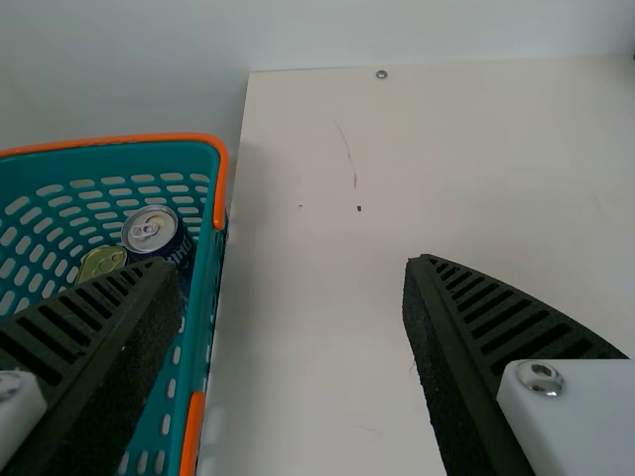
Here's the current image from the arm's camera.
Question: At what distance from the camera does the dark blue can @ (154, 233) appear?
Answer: 14.5 inches

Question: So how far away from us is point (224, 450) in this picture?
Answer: 11.0 inches

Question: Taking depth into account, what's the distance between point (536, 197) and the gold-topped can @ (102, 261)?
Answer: 19.8 inches

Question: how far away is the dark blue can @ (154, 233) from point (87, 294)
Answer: 11.4 inches

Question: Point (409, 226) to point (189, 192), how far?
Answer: 9.9 inches

